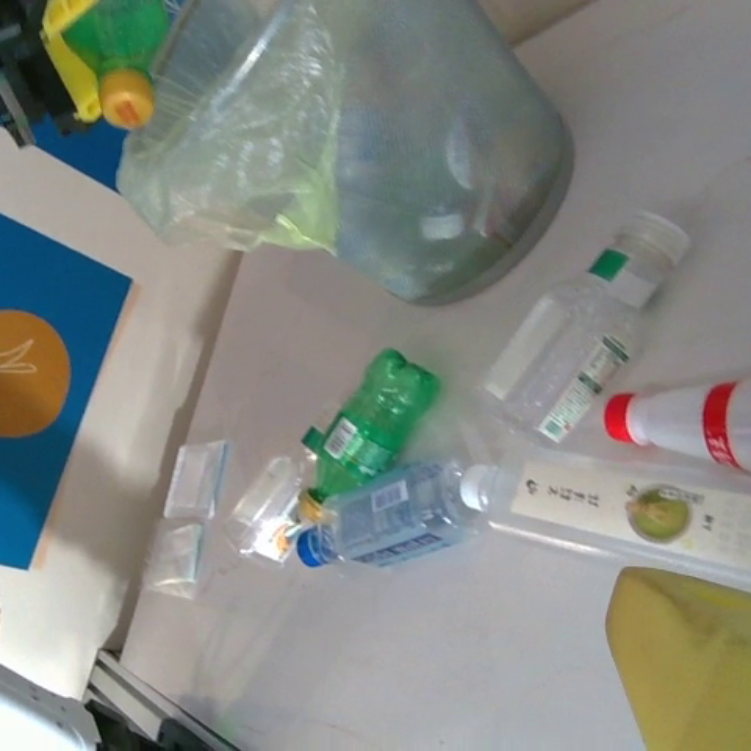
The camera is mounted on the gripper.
Question: What is the forward (approach-axis) distance from the jaw tips to the blue cap? Roughly is fine. Spell it out.
Answer: thirty-two centimetres

Question: left or right of the gripper, the green bottle at pixel (365, 438)?
Answer: right

Question: Advance the TCP 70 centimetres along its approach direction: would it remain short of the green bottle at pixel (365, 438)? (Y/N)
Answer: N

